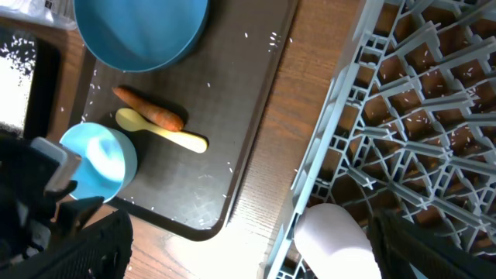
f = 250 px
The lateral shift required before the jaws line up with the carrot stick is 12.4 centimetres left.
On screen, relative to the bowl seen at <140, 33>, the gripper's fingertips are lower.
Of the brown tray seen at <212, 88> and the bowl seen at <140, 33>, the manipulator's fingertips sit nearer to the brown tray.
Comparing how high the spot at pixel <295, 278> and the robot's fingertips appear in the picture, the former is lower.
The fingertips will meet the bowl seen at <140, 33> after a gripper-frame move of 16.1 centimetres left, 5.8 centimetres up and 33.8 centimetres forward.
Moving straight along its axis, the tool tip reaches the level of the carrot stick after 26.6 centimetres.
